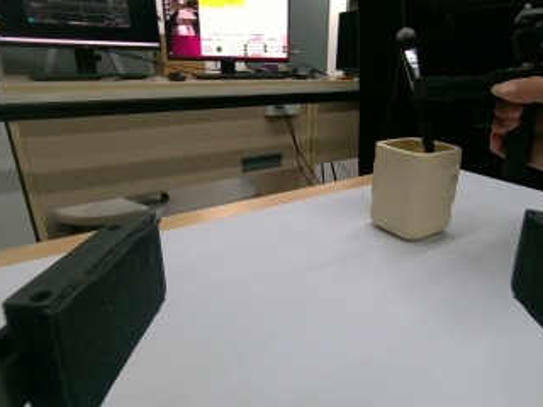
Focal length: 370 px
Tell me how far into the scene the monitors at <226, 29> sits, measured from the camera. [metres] Depth: 1.784 m.
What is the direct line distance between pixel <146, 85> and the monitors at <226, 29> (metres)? Around 0.645 m, point to point.
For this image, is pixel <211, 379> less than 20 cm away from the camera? No
